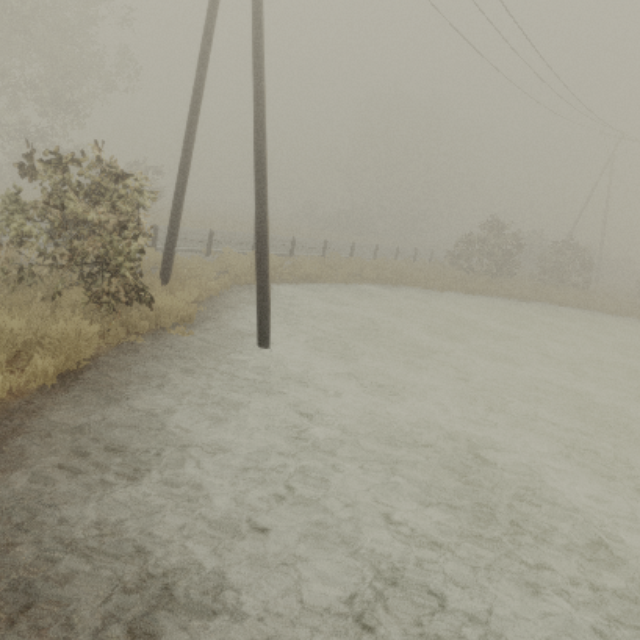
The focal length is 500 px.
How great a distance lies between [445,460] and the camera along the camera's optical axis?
7153 mm

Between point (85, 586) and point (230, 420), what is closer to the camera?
point (85, 586)

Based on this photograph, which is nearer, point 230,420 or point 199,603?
point 199,603

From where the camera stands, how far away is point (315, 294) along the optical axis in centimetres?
1677

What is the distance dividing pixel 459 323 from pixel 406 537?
12836mm

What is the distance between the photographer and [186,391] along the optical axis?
23.3ft

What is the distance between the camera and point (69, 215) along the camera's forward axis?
8.02 metres

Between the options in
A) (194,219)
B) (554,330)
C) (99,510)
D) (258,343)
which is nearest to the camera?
(99,510)

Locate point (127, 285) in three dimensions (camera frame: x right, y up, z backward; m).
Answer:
(-3.34, 0.60, -8.27)

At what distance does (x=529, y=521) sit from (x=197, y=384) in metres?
4.52

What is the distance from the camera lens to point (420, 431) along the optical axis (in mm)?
7908

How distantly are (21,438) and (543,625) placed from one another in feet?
16.6

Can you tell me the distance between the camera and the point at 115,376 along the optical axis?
275 inches

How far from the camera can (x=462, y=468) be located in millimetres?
7059

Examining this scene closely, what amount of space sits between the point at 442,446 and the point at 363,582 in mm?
3404

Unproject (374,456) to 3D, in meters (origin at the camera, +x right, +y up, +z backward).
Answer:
(0.65, -1.71, -6.75)

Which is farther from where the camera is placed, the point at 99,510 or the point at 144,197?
the point at 144,197

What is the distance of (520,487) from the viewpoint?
6.97m

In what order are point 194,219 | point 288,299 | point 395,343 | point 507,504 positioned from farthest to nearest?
point 194,219 → point 288,299 → point 395,343 → point 507,504

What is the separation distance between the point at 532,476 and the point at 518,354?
7798 mm

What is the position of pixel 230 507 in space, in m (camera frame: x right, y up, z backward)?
(-0.88, -1.78, -4.91)

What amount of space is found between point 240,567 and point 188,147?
9348 millimetres
